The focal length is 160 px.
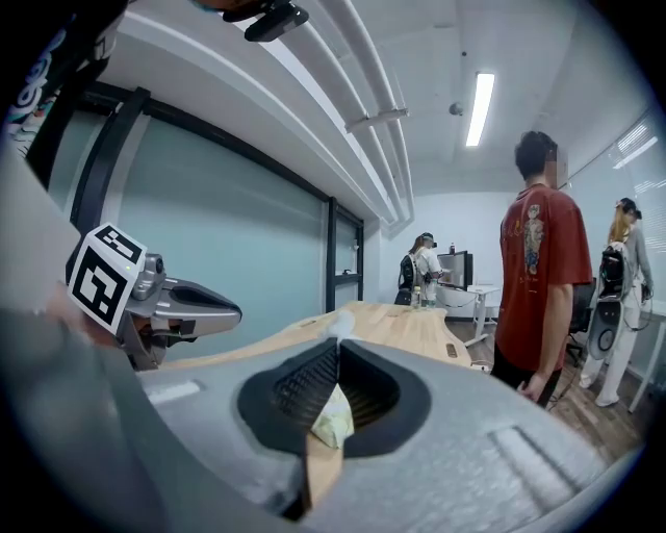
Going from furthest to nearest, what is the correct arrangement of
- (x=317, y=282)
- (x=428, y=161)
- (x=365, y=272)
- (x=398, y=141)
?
1. (x=428, y=161)
2. (x=365, y=272)
3. (x=317, y=282)
4. (x=398, y=141)

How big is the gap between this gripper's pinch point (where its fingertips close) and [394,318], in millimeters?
922

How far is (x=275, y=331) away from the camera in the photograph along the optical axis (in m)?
1.090

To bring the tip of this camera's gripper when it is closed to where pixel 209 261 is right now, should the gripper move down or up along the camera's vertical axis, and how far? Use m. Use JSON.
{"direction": "up", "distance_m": 0.057}

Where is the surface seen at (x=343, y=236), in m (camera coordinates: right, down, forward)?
(0.103, -0.340, 2.049)

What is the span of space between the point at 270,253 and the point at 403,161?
141.0cm

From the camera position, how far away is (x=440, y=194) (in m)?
2.710

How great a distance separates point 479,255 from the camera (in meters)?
2.328

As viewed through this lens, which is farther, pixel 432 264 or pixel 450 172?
pixel 450 172

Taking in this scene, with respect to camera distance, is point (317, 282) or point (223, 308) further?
point (317, 282)

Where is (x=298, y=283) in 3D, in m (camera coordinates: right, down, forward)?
(-0.325, 0.180, 1.321)

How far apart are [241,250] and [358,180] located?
4.635ft

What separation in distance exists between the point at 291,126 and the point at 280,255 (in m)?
0.858

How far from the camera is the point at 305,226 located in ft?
4.570

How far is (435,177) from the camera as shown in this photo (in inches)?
108.16

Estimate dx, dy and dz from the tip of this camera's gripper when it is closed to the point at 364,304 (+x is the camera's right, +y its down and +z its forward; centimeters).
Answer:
(24.3, 29.3, 116.0)

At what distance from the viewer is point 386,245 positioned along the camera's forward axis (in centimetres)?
283.7

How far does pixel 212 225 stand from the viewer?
0.714 metres

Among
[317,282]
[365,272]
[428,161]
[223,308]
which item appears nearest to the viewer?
[223,308]

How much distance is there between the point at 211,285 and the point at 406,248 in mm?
3142

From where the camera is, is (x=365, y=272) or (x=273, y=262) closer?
(x=273, y=262)

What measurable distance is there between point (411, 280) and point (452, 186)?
7.924ft

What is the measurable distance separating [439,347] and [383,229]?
2.302m

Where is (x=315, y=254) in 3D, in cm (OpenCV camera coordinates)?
(-19.9, -8.0, 153.3)

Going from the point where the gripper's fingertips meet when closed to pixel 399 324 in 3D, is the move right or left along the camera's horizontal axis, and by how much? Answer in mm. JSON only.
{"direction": "right", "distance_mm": 351}

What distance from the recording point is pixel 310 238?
1.459 meters

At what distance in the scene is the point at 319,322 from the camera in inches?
33.38
